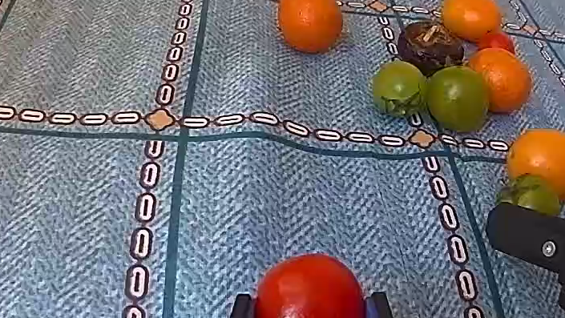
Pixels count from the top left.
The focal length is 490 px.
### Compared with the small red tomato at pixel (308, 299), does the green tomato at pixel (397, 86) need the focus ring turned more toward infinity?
yes

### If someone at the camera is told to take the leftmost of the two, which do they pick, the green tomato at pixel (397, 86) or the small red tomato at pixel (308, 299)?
the small red tomato

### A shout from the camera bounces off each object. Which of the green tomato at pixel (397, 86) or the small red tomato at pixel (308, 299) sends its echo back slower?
the green tomato

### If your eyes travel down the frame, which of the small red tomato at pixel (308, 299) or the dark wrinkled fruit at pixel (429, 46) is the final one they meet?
the small red tomato

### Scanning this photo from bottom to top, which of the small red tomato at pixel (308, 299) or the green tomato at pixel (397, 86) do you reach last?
the green tomato

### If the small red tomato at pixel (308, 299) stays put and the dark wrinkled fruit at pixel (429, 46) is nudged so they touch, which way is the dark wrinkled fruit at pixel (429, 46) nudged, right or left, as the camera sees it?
left

